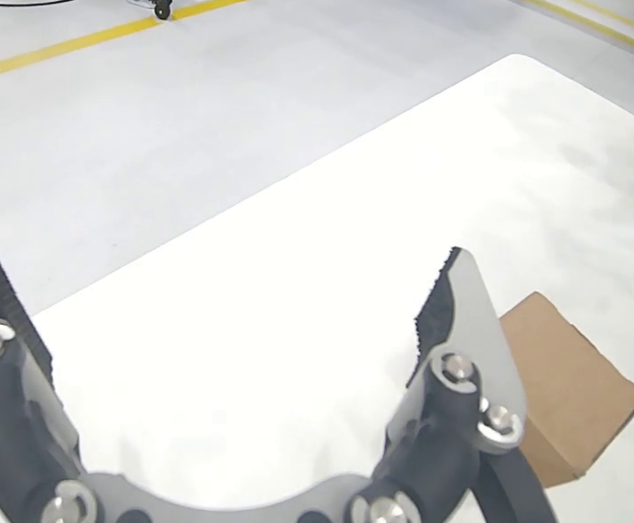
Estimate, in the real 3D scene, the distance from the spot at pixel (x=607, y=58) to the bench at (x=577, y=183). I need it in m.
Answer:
2.4
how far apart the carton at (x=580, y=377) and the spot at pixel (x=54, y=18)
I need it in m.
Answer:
2.3
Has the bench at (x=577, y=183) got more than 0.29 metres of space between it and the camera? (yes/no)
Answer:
yes
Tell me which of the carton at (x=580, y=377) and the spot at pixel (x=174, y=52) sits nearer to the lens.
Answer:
carton at (x=580, y=377)
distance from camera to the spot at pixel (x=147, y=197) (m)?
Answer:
1.2
